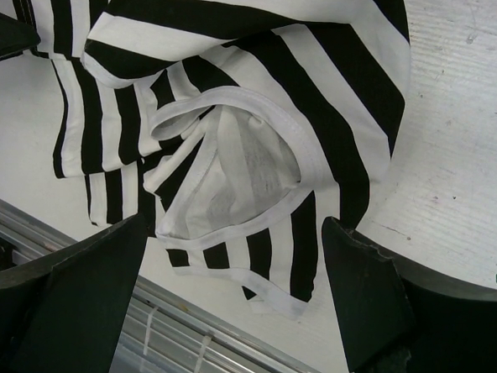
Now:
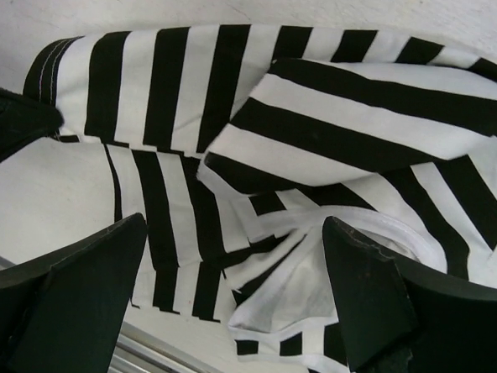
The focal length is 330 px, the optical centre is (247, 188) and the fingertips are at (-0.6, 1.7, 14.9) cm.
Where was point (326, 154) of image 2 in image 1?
[178, 27]
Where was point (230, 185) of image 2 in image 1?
[104, 70]
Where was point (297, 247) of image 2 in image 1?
[201, 148]
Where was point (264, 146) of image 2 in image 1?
[128, 26]
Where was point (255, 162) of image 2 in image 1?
[120, 43]
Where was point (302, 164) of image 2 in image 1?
[158, 38]
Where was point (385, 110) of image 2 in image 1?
out of view
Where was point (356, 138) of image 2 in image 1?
[205, 7]
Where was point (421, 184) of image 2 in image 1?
[298, 60]
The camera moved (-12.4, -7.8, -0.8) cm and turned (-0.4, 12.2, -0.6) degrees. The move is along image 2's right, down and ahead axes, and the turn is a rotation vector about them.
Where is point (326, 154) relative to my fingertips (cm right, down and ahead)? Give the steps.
Same point in image 1: (178, 27)
Lens distortion: small
Corrected for the turn = (178, 27) rotated by (0.4, -12.2, 0.6) degrees = (101, 11)
Shift in x = 101 - 326 = -225 px
Pixels from centre = 101 - 247 = -146 px
Depth = (focal length * move right - pixels from centre * move ahead) / shift = (330 * (-12.4) - (-146) * (-0.8)) / (-225) = (-4092 - 116.8) / (-225) = -4208.8 / (-225) = 18.7 cm
Right of the camera = (x - centre x) * depth / focal length = (326 - 247) * 18.7 / 330 = 4.5 cm
Down from the camera = (y - centre y) * depth / focal length = (154 - 188) * 18.7 / 330 = -1.9 cm
From the fingertips = (right, down, depth) - fingertips = (4.5, -1.9, 18.7) - (-0.6, 1.7, 14.9) = (5.1, -3.6, 3.8) cm
Between the fingers? no
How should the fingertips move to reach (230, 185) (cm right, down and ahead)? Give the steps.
Same point in image 1: (104, 70)
Lens distortion: small
Corrected for the turn = (104, 70) rotated by (0.4, -12.2, 0.6) degrees = (11, 50)
Shift in x = 11 - 230 = -219 px
Pixels from centre = 11 - 247 = -236 px
Depth = (focal length * move right - pixels from centre * move ahead) / shift = (330 * (-12.4) - (-236) * (-0.8)) / (-219) = (-4092 - 188.8) / (-219) = -4280.8 / (-219) = 19.5 cm
Right of the camera = (x - centre x) * depth / focal length = (230 - 247) * 19.5 / 330 = -1.0 cm
Down from the camera = (y - centre y) * depth / focal length = (185 - 188) * 19.5 / 330 = -0.2 cm
From the fingertips = (right, down, depth) - fingertips = (-1.0, -0.2, 19.5) - (-0.6, 1.7, 14.9) = (-0.4, -1.9, 4.6) cm
Between the fingers? no
